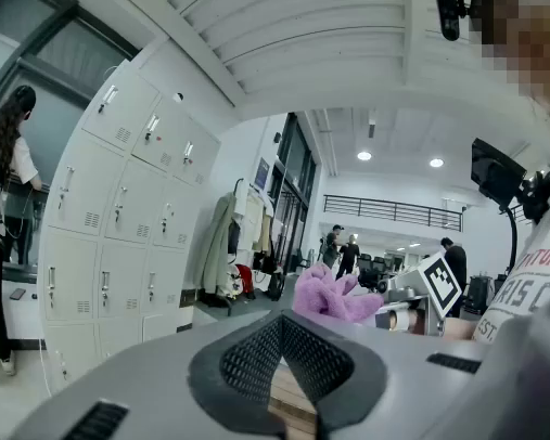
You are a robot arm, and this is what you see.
* **depth at point column 240, row 369:** 0.2 feet.
* **additional distance point column 426, row 244 beyond the cloth at column 332, row 294:** 16.4 feet.
* **distance from camera to point column 210, row 98:** 5.2 feet.
* **point column 357, row 184 depth:** 20.4 feet.
* **depth to point column 371, row 95:** 3.8 feet.
* **point column 263, row 271 z-depth:** 8.4 feet.
* **sensor-to-point column 294, row 218 distance:** 16.2 feet.
